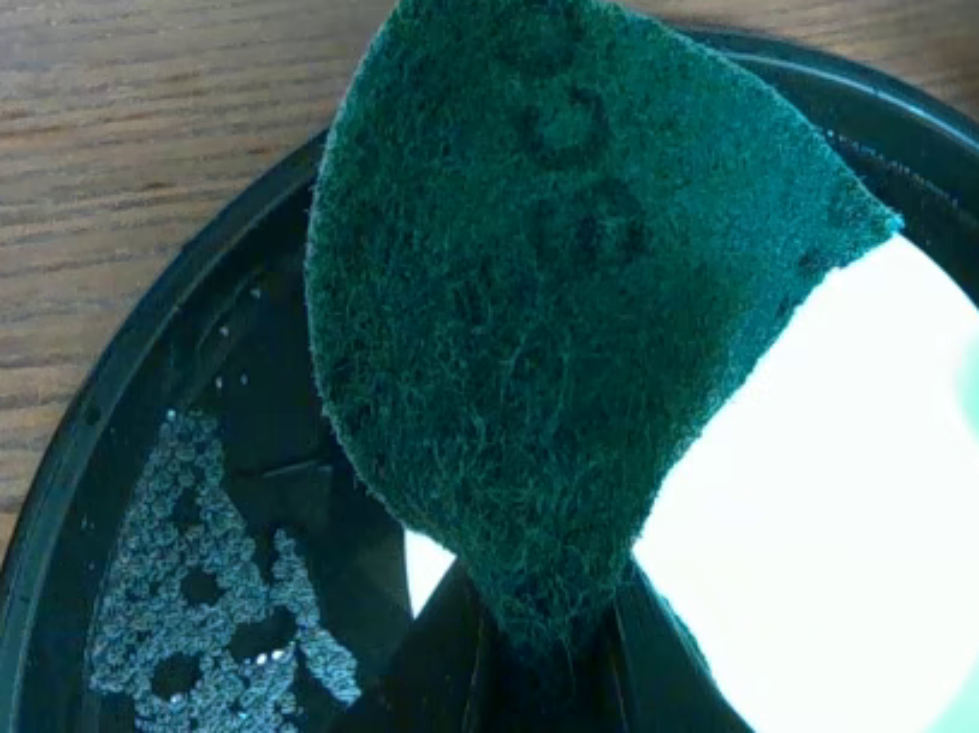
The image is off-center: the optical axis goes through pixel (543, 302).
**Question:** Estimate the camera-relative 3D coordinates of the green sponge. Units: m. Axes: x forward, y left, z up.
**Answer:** (0.076, -0.004, 0.009)

